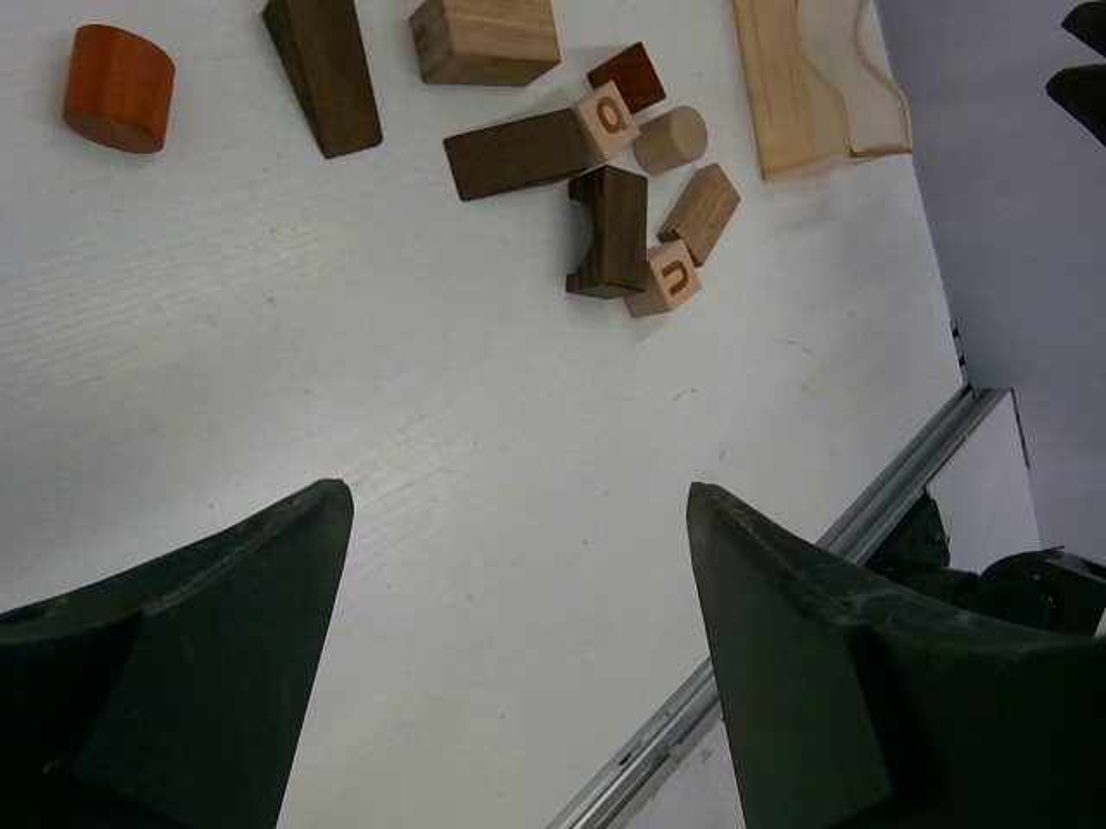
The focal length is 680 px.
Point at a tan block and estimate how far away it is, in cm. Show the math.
Position in the image: (674, 284)
Opposite edges: (649, 252), (669, 311)
Size in the image = sqrt((669 - 649)^2 + (311 - 252)^2) = 62 px
True size ≈ 3.2 cm
Depth = focal length * true size / size in the image = 680 * 3.2 / 62 = 35.1 cm
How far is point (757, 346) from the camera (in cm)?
44.7
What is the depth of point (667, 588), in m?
0.40
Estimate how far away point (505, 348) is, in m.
0.33
